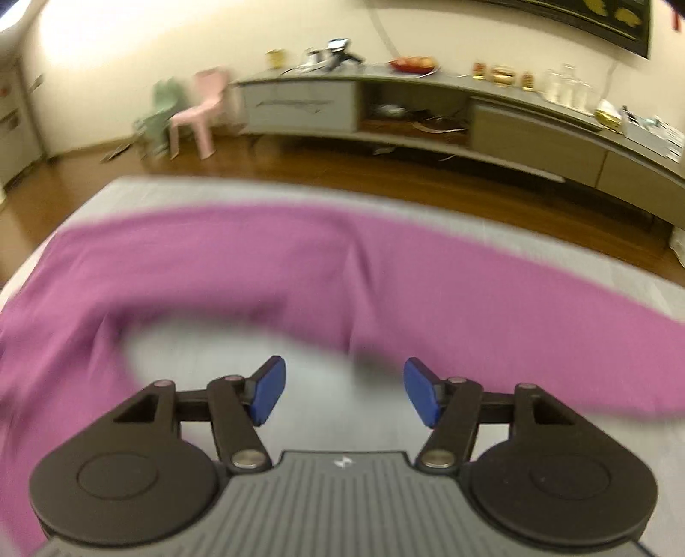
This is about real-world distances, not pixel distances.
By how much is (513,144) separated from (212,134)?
71.39 inches

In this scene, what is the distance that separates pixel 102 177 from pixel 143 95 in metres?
0.794

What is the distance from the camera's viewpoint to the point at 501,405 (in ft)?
0.258

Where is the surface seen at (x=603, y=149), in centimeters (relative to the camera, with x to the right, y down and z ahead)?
(96.9, -55.5, 82.1)

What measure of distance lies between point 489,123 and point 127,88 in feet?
8.766

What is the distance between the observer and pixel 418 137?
1165 millimetres

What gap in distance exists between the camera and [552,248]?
0.219m

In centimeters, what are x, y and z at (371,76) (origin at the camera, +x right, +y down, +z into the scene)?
(9.9, -87.0, 104.6)

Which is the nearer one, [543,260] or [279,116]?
[543,260]

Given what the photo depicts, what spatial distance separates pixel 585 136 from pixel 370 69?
36.61 inches

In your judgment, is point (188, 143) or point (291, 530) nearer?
point (291, 530)

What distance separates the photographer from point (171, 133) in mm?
1618

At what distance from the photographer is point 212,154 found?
1557mm

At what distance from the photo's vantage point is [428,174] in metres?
1.254

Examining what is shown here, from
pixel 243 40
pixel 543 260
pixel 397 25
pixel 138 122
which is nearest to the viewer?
pixel 543 260

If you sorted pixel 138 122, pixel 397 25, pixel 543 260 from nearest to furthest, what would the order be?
1. pixel 543 260
2. pixel 397 25
3. pixel 138 122

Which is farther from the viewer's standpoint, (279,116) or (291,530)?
(279,116)

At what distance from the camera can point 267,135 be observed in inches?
65.82

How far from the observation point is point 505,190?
116.8cm

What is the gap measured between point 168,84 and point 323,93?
1367mm

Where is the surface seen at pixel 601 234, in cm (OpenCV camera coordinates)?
(103.0, -25.2, 97.6)

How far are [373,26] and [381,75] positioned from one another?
0.426m

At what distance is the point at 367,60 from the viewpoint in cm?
126.9
